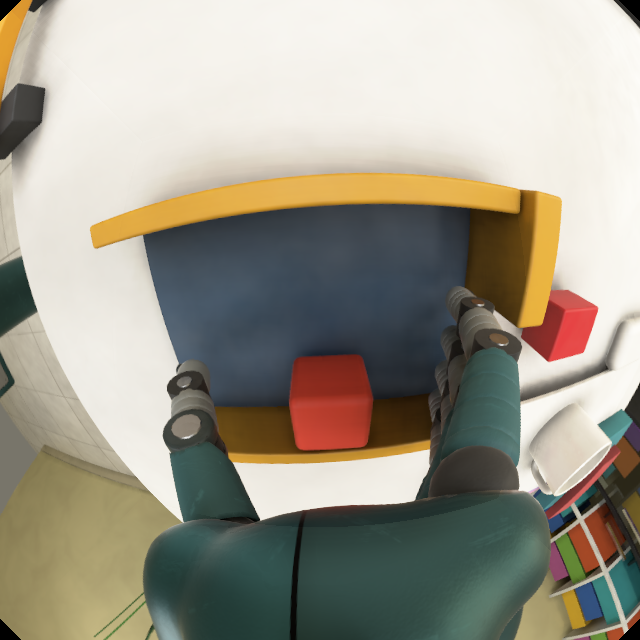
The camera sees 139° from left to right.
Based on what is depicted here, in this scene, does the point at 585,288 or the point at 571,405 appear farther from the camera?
the point at 571,405

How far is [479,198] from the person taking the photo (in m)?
0.09

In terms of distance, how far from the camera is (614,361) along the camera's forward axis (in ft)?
0.57

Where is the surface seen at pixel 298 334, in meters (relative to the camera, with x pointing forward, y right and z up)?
(0.162, -0.013, -0.009)

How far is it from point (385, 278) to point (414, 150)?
77 millimetres

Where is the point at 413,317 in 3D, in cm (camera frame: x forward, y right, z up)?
(15.9, 5.9, 0.2)

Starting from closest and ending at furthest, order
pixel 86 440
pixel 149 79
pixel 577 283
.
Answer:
pixel 149 79 → pixel 577 283 → pixel 86 440

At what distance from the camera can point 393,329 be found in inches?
6.38

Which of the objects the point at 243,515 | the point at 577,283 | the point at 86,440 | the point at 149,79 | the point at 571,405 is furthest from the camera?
the point at 86,440

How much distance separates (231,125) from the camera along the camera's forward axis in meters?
0.11

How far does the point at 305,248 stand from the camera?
0.14 meters

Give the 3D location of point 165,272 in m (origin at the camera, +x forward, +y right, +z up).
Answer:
(0.142, -0.095, 0.029)

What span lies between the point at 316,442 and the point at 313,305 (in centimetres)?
8.1

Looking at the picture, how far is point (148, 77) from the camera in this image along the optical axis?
89 mm

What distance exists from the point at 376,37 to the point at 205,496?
0.747 feet

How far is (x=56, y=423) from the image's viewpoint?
1.42m

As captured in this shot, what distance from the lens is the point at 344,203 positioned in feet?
0.29

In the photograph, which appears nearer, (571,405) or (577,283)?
(577,283)

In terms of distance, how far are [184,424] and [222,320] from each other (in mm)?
79

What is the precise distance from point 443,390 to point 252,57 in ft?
0.71

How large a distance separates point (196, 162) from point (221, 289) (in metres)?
0.08

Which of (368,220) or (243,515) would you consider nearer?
(243,515)

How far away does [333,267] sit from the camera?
5.68 inches
